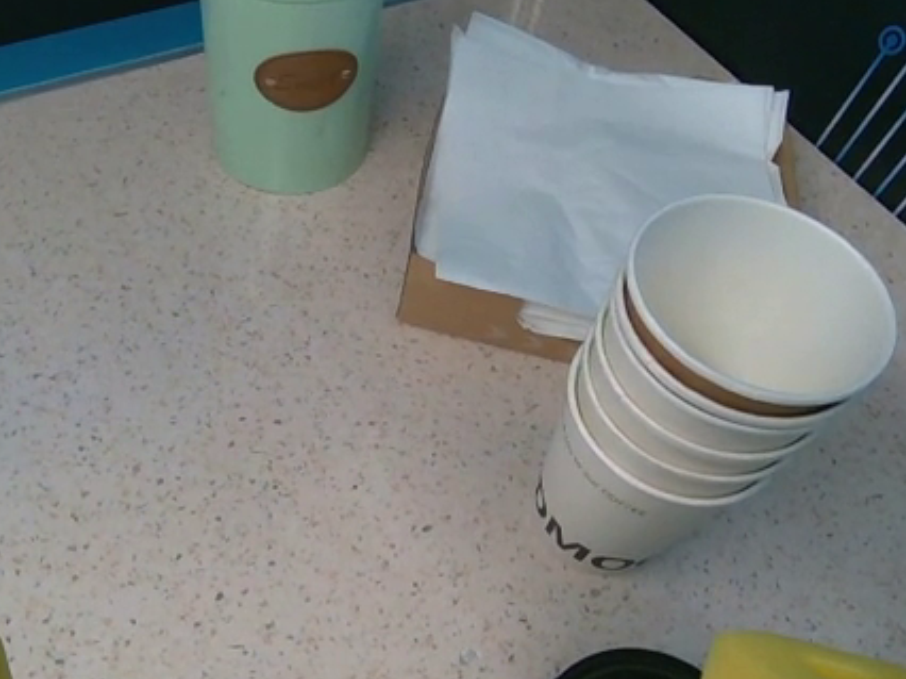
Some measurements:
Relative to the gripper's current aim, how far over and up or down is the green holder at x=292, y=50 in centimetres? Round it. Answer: left 3 cm, up 3 cm
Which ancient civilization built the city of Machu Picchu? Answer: The Inca built Machu Picchu in the 15th century.
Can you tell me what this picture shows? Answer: A pale speckled countertop holds a stack of paper cups, white napkins in a cardboard box and a mint green container with a brown patch.
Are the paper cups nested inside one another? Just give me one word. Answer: Yes
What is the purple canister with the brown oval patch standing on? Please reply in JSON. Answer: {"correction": "The canister is mint green, not purple", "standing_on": "a pale speckled countertop"}
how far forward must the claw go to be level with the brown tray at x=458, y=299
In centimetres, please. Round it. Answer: 35 cm
